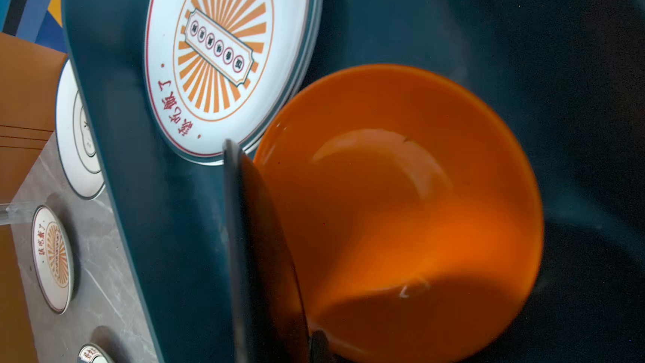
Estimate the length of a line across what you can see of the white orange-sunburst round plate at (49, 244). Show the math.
Actual size ~ 18.2 cm
Edge pixels: (45, 206), (60, 313)
Size in pixels = sqrt((60 - 45)**2 + (313 - 206)**2) = 108 px
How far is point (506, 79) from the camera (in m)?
0.11
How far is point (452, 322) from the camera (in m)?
0.12
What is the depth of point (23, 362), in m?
0.60
